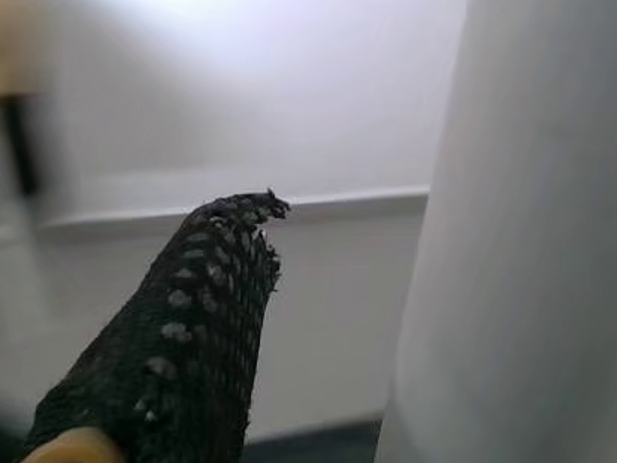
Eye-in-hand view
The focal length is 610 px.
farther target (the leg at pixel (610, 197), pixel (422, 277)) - Pixel (422, 277)
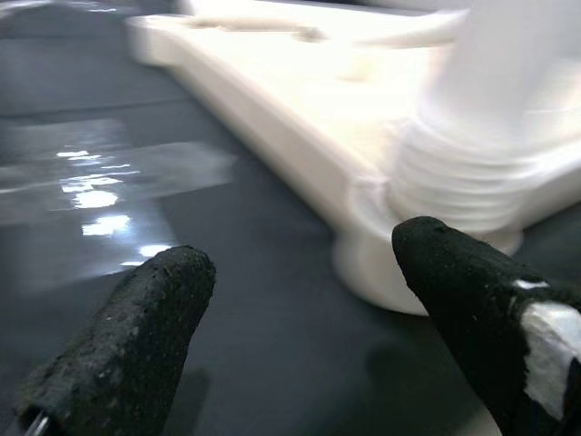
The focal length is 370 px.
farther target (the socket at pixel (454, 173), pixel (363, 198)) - Pixel (363, 198)
